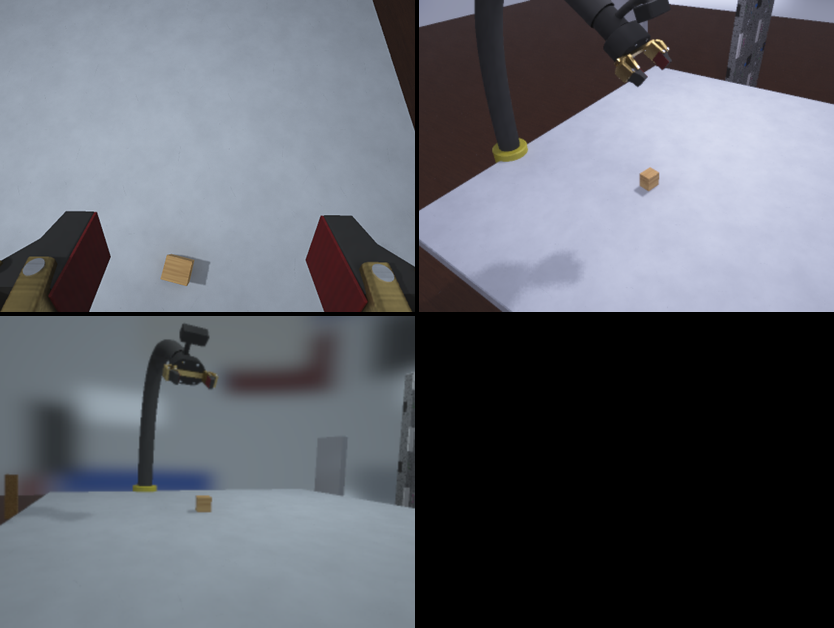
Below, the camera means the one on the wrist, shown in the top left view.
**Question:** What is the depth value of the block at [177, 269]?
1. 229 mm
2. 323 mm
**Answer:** 2

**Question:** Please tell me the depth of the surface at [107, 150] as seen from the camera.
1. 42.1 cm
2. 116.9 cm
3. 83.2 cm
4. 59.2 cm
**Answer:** 1

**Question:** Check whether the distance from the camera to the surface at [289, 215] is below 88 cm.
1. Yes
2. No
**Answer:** 1

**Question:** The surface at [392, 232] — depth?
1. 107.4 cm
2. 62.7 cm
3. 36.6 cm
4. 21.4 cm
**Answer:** 3

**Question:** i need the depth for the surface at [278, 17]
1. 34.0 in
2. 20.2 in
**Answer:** 2

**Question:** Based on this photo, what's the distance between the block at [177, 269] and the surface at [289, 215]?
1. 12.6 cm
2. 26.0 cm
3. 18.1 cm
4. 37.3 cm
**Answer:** 3

